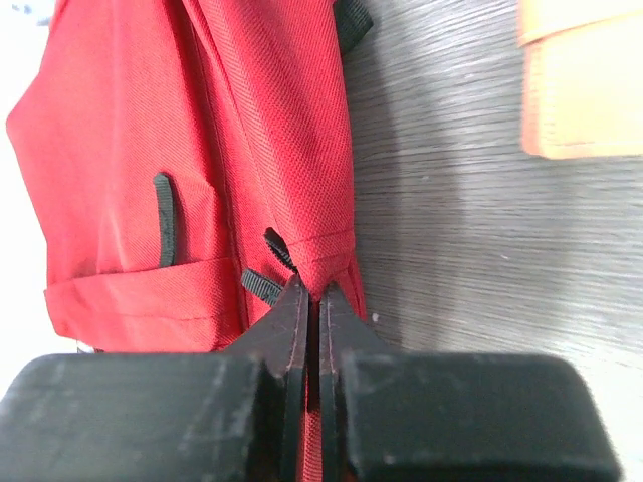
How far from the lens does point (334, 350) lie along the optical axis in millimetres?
84

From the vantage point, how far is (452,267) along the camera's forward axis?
189mm

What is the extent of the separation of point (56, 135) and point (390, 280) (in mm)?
277

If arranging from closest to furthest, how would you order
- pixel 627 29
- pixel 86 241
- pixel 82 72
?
1. pixel 627 29
2. pixel 82 72
3. pixel 86 241

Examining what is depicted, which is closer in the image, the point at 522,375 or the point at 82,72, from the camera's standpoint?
the point at 522,375

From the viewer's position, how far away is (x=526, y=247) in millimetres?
164

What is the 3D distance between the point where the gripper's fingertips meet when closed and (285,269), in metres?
0.019

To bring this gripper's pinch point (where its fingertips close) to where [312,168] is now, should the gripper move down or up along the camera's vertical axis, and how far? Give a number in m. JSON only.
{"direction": "up", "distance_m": 0.041}

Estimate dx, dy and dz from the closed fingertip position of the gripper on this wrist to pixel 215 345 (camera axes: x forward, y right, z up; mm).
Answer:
(49, -51, -35)

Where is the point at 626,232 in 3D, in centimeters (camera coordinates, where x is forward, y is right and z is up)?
(14.0, 10.9, 0.3)

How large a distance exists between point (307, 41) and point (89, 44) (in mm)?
188

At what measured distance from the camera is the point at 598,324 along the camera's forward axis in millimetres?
150

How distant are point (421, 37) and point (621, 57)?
0.090m

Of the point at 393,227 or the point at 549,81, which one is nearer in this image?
the point at 549,81

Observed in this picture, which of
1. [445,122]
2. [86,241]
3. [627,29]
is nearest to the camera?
[627,29]

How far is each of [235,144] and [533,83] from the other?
127mm

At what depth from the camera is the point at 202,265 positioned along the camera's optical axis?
0.191 metres

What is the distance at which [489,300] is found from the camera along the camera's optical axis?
0.178 m

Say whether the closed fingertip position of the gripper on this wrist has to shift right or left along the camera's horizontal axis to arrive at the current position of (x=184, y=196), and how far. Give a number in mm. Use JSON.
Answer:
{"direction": "left", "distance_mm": 69}

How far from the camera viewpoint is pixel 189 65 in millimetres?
193

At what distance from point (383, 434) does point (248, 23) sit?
138 mm

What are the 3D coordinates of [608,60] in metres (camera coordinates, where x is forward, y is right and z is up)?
(0.122, 0.090, 0.057)

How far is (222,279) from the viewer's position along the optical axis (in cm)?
19.1

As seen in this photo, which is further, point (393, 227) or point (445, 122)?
point (393, 227)

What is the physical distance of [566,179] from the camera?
0.498ft

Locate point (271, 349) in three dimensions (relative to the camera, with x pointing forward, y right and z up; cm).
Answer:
(8.2, -1.1, -2.3)

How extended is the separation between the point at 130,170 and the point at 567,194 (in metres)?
0.222
